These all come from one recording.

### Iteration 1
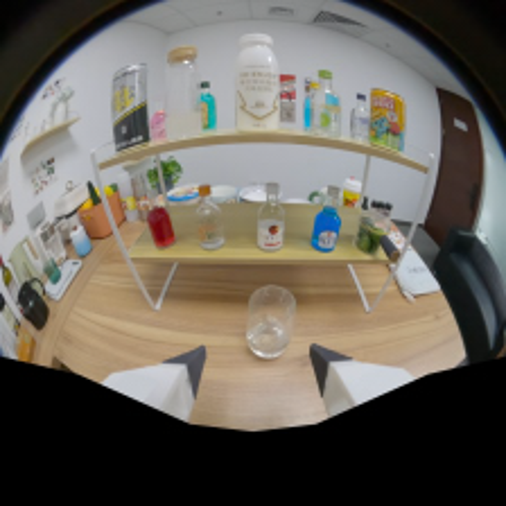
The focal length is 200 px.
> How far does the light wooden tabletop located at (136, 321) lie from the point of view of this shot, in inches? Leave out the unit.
14.4
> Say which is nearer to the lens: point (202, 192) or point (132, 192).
point (202, 192)

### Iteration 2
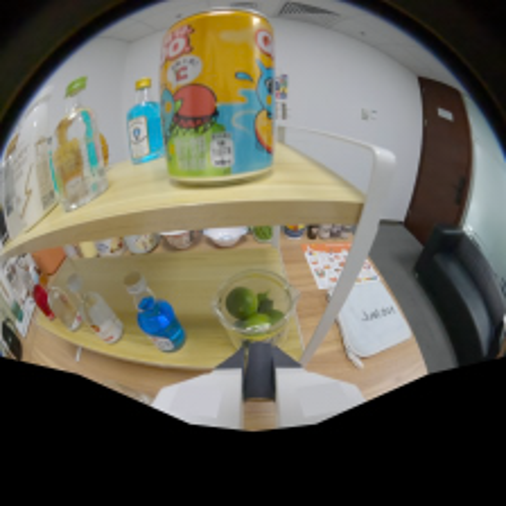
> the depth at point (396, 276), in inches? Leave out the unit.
57.7
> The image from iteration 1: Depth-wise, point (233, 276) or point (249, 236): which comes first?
point (249, 236)

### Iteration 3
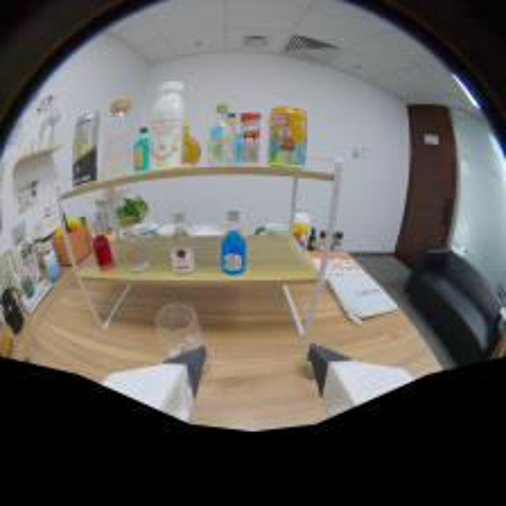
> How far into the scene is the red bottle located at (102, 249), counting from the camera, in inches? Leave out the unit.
11.4
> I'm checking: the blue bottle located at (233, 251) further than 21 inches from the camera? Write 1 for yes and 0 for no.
0

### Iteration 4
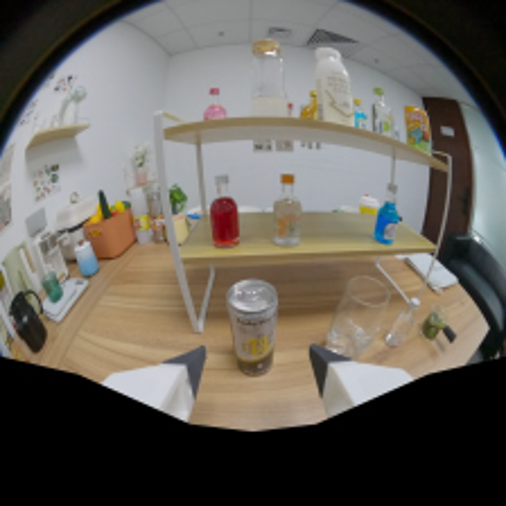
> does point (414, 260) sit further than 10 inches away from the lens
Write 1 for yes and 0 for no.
1
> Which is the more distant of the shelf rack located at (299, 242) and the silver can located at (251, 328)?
shelf rack
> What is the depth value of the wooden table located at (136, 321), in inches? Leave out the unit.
13.6
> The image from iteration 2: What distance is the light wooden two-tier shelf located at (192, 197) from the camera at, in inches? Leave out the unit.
2.8
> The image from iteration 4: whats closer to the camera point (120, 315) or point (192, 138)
point (192, 138)
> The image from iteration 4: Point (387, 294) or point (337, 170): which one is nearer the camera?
point (387, 294)
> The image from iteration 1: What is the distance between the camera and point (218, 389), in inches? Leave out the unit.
10.5
